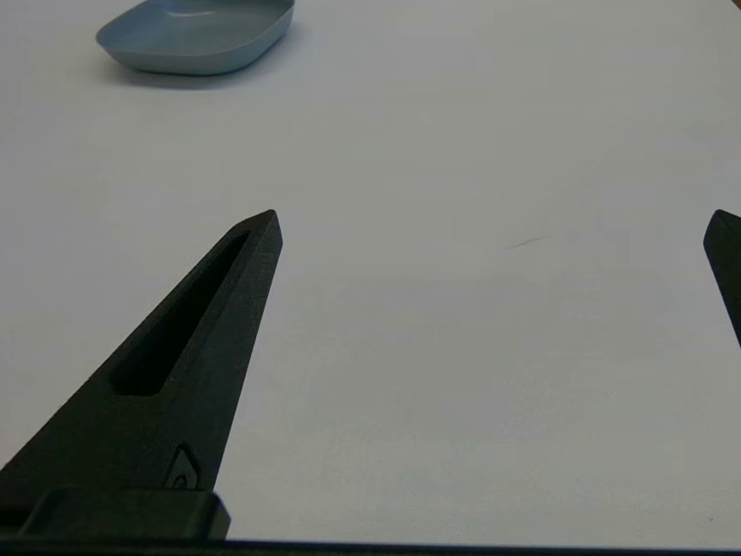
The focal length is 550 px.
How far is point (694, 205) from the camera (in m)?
0.343
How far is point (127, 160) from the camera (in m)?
0.372
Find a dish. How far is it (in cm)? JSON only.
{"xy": [195, 26], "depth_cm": 51.8}
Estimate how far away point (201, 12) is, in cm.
52.4
